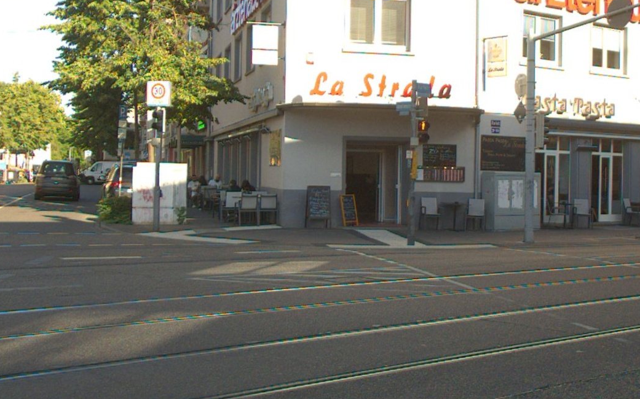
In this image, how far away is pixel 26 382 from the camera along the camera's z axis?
7.03m

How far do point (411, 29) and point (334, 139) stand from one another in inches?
146

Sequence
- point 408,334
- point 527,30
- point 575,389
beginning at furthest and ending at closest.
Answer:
1. point 527,30
2. point 408,334
3. point 575,389

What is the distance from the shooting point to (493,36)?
94.7ft

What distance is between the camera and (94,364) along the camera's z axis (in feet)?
25.2

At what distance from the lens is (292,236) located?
2475 cm

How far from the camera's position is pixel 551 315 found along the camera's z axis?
35.3ft

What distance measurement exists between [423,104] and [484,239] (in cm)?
463

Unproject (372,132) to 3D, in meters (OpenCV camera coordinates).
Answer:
(1.48, -1.78, 27.72)

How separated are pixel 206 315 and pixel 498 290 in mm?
4401

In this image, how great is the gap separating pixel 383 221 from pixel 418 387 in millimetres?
23119

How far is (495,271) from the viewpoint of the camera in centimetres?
1579

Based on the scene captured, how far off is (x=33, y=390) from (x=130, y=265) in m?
9.05

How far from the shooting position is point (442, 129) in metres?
28.2

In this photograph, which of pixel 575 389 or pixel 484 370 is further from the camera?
pixel 484 370

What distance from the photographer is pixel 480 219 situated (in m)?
28.7

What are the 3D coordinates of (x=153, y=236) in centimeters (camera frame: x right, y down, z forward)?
(-407, 84, 2452)

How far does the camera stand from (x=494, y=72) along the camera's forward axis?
92.6ft

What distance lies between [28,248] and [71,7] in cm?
1259

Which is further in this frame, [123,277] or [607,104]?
[607,104]

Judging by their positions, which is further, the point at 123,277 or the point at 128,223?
the point at 128,223

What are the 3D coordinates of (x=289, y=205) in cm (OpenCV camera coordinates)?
(-83, 16, 2733)

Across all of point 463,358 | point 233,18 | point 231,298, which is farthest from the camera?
point 233,18
